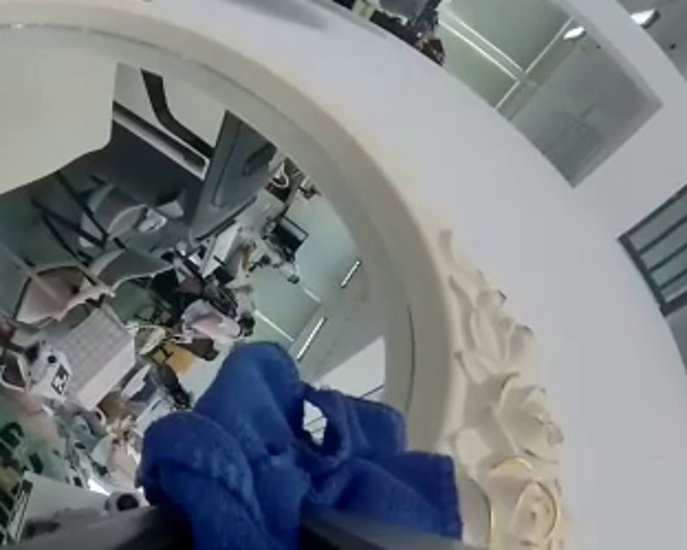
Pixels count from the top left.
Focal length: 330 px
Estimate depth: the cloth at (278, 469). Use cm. 8.7
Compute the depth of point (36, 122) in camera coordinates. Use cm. 51.6
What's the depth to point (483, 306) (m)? 0.211
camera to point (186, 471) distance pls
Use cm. 7.6
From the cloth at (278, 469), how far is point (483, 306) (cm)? 16.7
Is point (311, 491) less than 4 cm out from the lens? no
